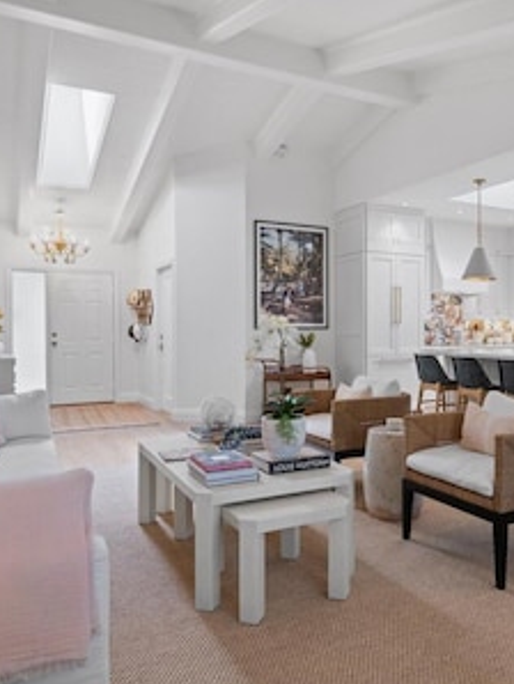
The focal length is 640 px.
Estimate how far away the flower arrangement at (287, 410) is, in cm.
304.5
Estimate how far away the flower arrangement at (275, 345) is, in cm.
416.8
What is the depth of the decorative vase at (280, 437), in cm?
302.0
